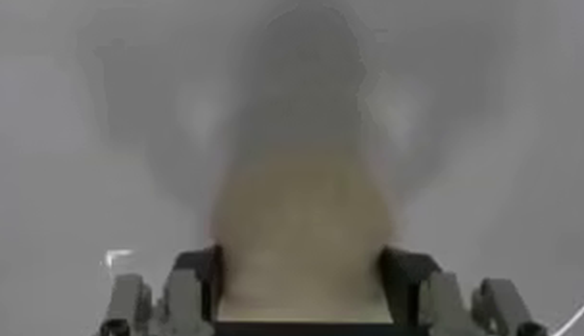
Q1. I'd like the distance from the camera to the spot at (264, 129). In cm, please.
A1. 24.6 cm

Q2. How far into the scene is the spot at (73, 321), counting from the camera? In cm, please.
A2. 24.6 cm

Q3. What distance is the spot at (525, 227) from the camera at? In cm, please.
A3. 25.6 cm

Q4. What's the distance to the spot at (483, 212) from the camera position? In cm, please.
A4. 25.5 cm

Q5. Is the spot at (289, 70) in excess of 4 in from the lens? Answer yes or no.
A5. yes

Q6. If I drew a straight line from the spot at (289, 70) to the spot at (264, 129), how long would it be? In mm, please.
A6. 25 mm

